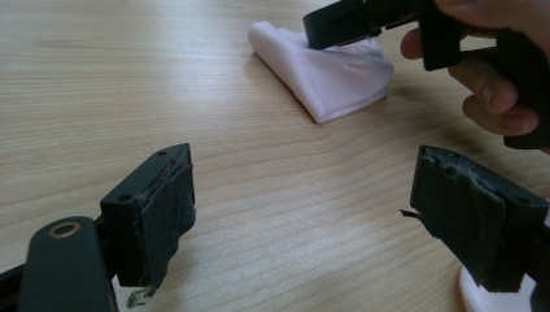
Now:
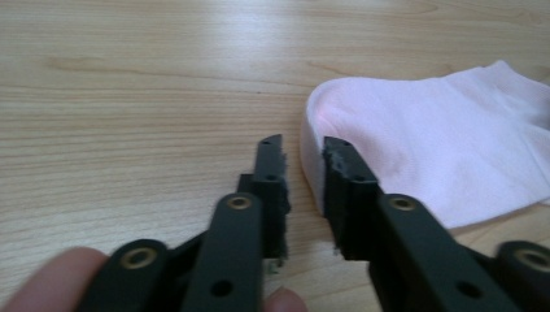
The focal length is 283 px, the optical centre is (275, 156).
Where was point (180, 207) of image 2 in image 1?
[144, 119]
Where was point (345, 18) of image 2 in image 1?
[262, 18]
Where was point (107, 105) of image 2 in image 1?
[85, 66]
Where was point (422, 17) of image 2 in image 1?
hidden
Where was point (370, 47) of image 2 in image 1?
hidden
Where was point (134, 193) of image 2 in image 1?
[110, 112]
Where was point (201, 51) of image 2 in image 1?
[154, 37]
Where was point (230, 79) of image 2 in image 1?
[176, 52]
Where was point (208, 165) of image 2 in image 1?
[163, 98]
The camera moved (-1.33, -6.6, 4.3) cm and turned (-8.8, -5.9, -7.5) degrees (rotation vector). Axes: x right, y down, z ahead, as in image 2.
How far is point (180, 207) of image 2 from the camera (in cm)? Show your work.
Same point in image 1: (144, 119)
Lens distortion: small
Corrected for the turn = (144, 119) rotated by (8.8, 5.9, 7.5) degrees = (182, 61)
Shift in y = 61 - 207 = -146 px
Pixels from centre = 61 - 156 = -95 px
Depth = (focal length * move down - pixels from centre * move ahead) / shift = (283 * (-6.6) - (-95) * 4.3) / (-146) = (-1867.8 - (-408.5)) / (-146) = -1459.3 / (-146) = 10.0 cm
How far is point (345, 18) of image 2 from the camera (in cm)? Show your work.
Same point in image 1: (262, 18)
Lens distortion: small
Corrected for the turn = (262, 18) rotated by (8.8, 5.9, 7.5) degrees = (314, -40)
Shift in y = -40 - 18 = -58 px
Pixels from centre = -40 - 156 = -196 px
Depth = (focal length * move down - pixels from centre * move ahead) / shift = (283 * (-6.6) - (-196) * 4.3) / (-58) = (-1867.8 - (-842.8)) / (-58) = -1025 / (-58) = 17.7 cm
